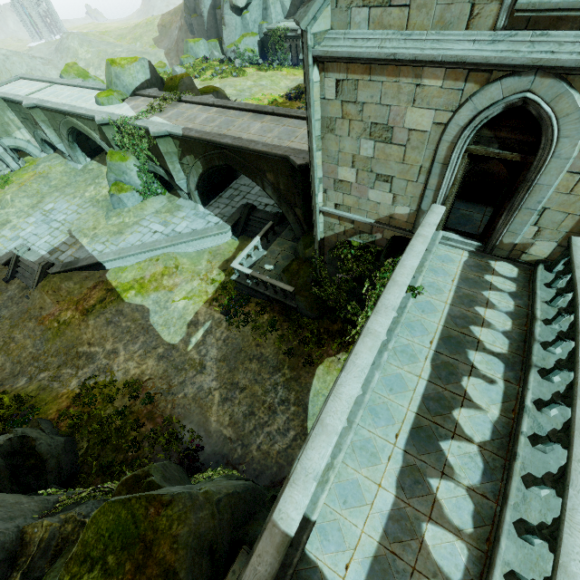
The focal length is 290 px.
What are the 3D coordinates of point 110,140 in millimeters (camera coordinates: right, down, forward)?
(-11650, -9713, 18781)

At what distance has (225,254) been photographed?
58.7 feet

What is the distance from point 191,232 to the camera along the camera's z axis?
18000mm

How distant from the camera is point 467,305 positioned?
23.2 ft

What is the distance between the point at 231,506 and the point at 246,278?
10.3 metres

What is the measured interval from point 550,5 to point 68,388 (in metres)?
19.9

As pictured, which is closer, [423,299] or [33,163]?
[423,299]

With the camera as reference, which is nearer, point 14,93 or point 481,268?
point 481,268

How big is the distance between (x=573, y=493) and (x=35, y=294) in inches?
911

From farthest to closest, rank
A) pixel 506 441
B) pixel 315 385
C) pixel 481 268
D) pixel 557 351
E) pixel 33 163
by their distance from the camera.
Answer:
pixel 33 163 > pixel 315 385 > pixel 481 268 > pixel 557 351 > pixel 506 441

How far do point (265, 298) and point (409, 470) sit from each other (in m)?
11.0

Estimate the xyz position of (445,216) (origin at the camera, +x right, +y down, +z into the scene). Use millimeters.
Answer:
(4468, -2123, 8336)

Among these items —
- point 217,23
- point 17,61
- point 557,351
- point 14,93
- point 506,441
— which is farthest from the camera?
point 17,61

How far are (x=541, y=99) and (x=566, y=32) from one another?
3.14 ft

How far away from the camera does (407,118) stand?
6.97 metres

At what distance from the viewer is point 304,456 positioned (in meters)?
4.31

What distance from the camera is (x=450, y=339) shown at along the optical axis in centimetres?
650

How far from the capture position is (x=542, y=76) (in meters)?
5.27

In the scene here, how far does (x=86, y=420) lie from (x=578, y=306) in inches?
648

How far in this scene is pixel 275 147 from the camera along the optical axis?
1307 cm

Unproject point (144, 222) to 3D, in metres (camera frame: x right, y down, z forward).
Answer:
(-9.65, -4.48, 19.23)

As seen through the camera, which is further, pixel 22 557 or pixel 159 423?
pixel 159 423

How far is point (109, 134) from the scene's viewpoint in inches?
729
